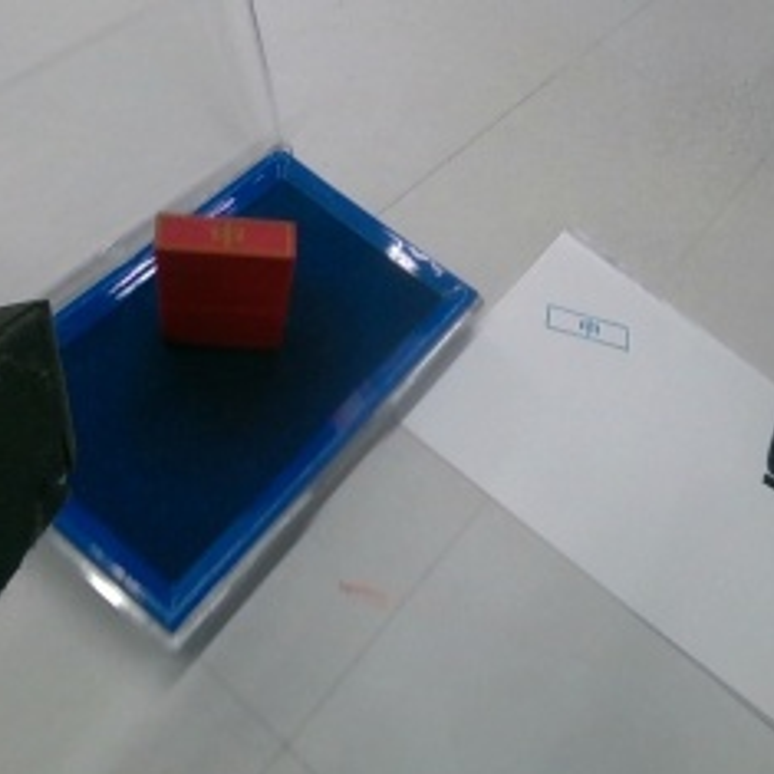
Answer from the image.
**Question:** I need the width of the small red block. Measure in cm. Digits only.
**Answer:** 3.2

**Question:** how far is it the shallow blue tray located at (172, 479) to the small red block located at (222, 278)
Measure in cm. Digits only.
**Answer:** 5.2

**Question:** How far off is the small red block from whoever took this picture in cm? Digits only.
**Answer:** 17.2

